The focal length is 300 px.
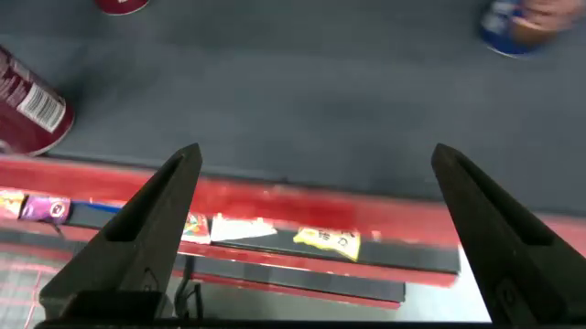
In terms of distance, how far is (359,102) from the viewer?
276 mm

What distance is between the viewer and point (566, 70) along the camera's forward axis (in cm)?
28.3

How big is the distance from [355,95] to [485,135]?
114 mm

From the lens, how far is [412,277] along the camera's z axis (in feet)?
2.072

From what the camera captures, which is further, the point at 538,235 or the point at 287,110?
the point at 287,110

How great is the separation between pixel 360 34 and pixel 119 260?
309mm

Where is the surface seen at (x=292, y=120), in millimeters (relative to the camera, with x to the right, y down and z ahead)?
(-1, -39, 270)

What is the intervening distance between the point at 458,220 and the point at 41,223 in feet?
2.830

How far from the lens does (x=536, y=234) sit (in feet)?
0.271

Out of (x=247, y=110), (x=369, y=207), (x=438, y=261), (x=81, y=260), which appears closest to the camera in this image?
(x=81, y=260)

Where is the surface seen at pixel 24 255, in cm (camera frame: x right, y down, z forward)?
(-95.5, 32.3, 107.7)

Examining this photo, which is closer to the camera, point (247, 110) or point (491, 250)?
point (491, 250)

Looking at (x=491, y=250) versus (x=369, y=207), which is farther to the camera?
(x=369, y=207)

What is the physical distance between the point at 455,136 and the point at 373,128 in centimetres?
6.8

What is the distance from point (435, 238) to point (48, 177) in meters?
0.331

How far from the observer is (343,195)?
0.238 m

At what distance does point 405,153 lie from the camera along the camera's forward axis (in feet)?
0.826

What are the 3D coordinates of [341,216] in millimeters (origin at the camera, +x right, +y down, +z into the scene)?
(37, 41, 243)

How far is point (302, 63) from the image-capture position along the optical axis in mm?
300

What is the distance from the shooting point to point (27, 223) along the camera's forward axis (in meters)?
0.699

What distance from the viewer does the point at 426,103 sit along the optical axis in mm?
273

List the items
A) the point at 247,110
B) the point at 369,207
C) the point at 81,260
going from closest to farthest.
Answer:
1. the point at 81,260
2. the point at 369,207
3. the point at 247,110
